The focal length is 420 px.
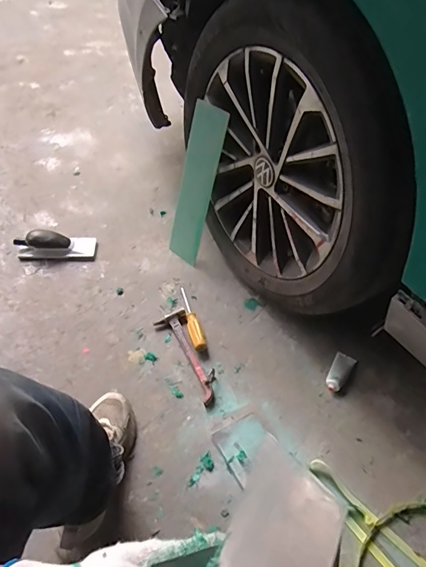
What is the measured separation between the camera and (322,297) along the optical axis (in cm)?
79.5

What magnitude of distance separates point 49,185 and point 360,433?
107.4 centimetres

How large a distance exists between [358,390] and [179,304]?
0.444 metres

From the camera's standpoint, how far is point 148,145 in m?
1.397

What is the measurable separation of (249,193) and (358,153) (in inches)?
13.37

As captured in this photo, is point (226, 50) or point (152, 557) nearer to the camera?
point (152, 557)

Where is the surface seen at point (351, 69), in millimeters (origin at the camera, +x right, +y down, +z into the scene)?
(189, -291, 566)

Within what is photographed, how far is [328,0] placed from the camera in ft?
1.797

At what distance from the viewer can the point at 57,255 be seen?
3.512ft

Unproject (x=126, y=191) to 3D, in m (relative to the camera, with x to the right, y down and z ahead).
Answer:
(-0.266, -0.282, 1.276)

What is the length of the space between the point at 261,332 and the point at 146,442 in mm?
354

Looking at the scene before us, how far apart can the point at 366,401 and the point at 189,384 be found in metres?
0.373

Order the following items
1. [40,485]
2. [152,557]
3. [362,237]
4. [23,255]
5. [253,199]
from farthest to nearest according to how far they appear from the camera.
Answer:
[23,255]
[253,199]
[362,237]
[40,485]
[152,557]

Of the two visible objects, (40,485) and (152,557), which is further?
(40,485)

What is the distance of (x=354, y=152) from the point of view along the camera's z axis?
619 millimetres

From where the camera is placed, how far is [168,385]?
87.0cm

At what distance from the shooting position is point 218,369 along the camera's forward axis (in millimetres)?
895

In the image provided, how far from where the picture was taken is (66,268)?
3.511ft

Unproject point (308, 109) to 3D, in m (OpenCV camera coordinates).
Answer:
(0.156, -0.284, 0.676)

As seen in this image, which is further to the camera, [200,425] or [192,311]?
[192,311]

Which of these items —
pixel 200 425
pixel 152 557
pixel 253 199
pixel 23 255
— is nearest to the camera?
pixel 152 557

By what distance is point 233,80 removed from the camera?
80.8cm

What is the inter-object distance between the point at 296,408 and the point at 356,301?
249 mm
